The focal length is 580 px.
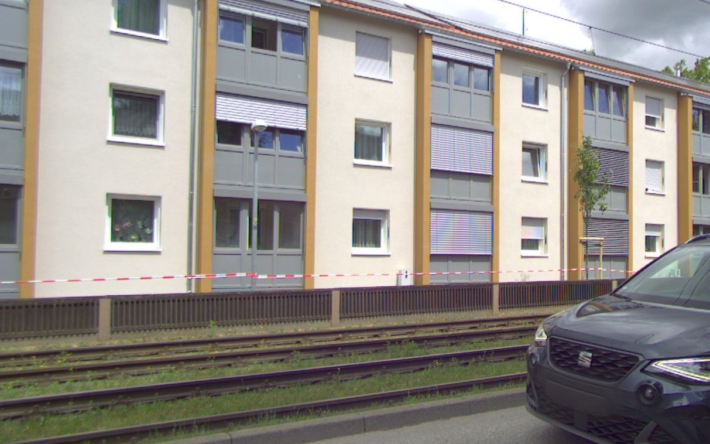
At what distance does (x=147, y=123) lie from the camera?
51.8 ft

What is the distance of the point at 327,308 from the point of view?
11283 mm

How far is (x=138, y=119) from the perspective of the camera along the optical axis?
15616 mm

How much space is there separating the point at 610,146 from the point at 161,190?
1661 cm

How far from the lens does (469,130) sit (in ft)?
62.6

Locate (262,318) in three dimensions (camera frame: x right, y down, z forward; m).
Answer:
(-1.68, 1.71, 10.79)

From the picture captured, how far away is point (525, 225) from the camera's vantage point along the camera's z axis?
68.6 feet

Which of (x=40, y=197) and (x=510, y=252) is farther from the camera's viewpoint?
(x=510, y=252)

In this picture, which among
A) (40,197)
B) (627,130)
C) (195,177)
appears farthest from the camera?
(627,130)

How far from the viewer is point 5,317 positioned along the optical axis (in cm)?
912

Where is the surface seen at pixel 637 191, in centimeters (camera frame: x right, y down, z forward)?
(1193, -124, 2336)

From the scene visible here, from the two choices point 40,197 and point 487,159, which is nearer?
point 40,197

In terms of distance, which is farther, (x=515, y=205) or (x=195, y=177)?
(x=515, y=205)

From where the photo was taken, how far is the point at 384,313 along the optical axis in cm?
1184

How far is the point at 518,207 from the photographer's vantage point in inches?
808

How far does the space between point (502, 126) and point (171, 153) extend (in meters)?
11.2

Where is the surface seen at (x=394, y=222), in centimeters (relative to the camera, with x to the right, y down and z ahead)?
(127, 4, 1831)

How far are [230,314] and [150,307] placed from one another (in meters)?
1.33

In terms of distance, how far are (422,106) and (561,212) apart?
7170 millimetres

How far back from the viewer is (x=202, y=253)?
1531 centimetres

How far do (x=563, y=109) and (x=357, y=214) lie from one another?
376 inches

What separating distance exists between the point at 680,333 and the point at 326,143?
48.2ft

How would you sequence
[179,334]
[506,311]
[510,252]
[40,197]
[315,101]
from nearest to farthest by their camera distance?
[179,334], [506,311], [40,197], [315,101], [510,252]
